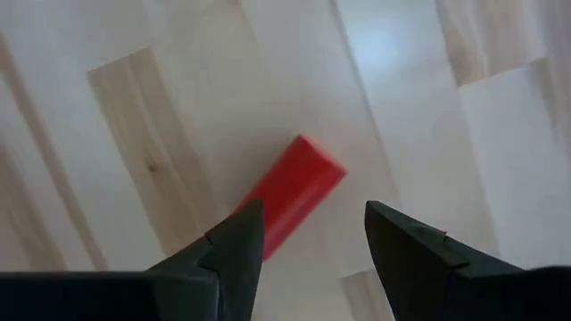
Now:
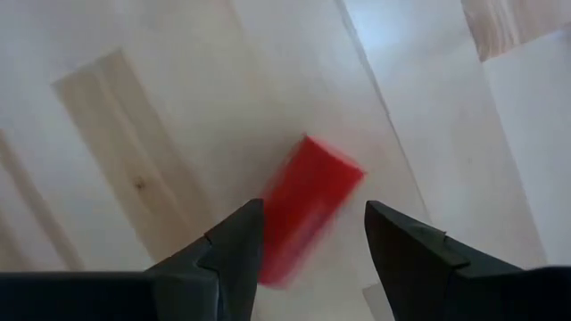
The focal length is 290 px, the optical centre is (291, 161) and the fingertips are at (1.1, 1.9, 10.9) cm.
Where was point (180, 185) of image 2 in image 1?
[188, 172]
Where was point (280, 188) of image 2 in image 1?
[273, 181]
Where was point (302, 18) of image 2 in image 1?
[307, 33]
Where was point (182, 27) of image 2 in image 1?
[204, 32]
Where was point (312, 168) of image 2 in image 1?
[303, 165]
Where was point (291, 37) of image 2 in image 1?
[296, 48]
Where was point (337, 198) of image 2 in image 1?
[320, 190]
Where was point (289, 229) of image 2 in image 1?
[279, 215]
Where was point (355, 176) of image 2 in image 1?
[338, 175]
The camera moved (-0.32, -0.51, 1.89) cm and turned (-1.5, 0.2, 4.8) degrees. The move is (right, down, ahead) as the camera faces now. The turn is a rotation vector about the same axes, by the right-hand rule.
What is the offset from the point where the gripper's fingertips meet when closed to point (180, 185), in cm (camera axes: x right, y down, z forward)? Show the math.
In image 1: (188, 172)
Lens distortion: small
With the camera's turn undone = (188, 172) rotated by (1.5, -0.2, -4.8) degrees = (188, 173)
Parallax in y = 173 - 185 = -12 px
Pixels from centre = 173 - 161 = 12 px
Depth = (focal length * move down - pixels from centre * move ahead) / parallax = (290 * (-0.51) - 12 * 1.89) / (-12) = (-147.9 - 22.68) / (-12) = -170.58 / (-12) = 14.2 cm
Right of the camera = (x - centre x) * depth / focal length = (180 - 291) * 14.2 / 290 = -5.4 cm
Down from the camera = (y - centre y) * depth / focal length = (185 - 161) * 14.2 / 290 = 1.2 cm
From the fingertips = (right, down, depth) - fingertips = (-5.4, 1.2, 14.2) - (1.1, 1.9, 10.9) = (-6.5, -0.7, 3.3) cm
If I closed now, would that point be between the fingertips? no
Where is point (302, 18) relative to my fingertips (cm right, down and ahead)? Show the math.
In image 1: (307, 33)
Lens distortion: small
With the camera's turn undone = (307, 33) rotated by (1.5, -0.2, -4.8) degrees = (295, 23)
Parallax in x = 295 - 302 = -7 px, too small to triangulate
Depth ≈ 12.1 cm
Right of the camera = (x - centre x) * depth / focal length = (302 - 291) * 12.1 / 290 = 0.5 cm
Down from the camera = (y - centre y) * depth / focal length = (18 - 161) * 12.1 / 290 = -6.0 cm
From the fingertips = (right, down, depth) - fingertips = (0.5, -6.0, 12.1) - (1.1, 1.9, 10.9) = (-0.6, -7.9, 1.2) cm
If I closed now, would that point be between the fingertips? no
